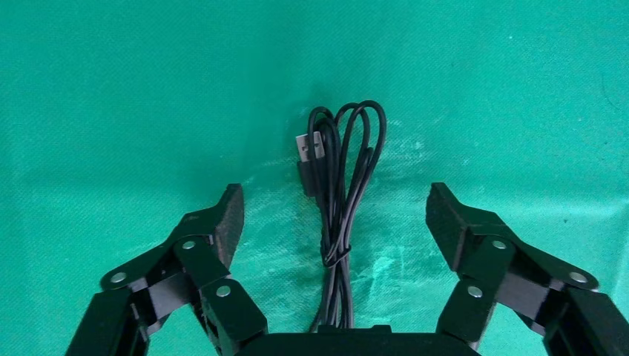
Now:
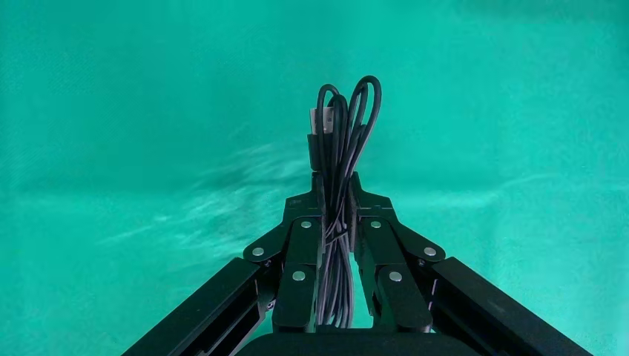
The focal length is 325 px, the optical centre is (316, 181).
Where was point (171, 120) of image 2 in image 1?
[228, 70]
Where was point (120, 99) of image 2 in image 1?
[157, 38]
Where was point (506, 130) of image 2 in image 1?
out of view
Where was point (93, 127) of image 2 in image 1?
[121, 77]
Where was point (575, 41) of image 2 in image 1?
out of view
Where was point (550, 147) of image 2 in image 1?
out of view
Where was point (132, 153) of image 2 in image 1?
[174, 117]
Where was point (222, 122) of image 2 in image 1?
[297, 75]
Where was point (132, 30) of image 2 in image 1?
out of view
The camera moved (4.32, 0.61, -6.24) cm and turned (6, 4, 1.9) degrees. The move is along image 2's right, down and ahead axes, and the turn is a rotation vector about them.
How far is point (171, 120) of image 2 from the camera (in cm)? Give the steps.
In image 1: (228, 70)
Lens distortion: small
Corrected for the turn = (228, 70) rotated by (-6, -4, -1.9) degrees = (203, 108)
Disparity in x = 203 - 171 = 32 px
Pixels from centre = 203 - 316 = -113 px
Depth = (focal length * move right - pixels from centre * move ahead) / disparity = (325 * 4.32 - (-113) * (-6.24)) / 32 = (1404 - 705.12) / 32 = 698.88 / 32 = 21.8 cm
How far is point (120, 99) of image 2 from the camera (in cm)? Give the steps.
In image 1: (157, 38)
Lens distortion: small
Corrected for the turn = (157, 38) rotated by (-6, -4, -1.9) degrees = (131, 78)
Disparity in y = 78 - 99 = -21 px
Pixels from centre = 78 - 181 = -103 px
Depth = (focal length * move down - pixels from centre * move ahead) / disparity = (325 * 0.61 - (-103) * (-6.24)) / (-21) = (198.25 - 642.72) / (-21) = -444.47 / (-21) = 21.2 cm
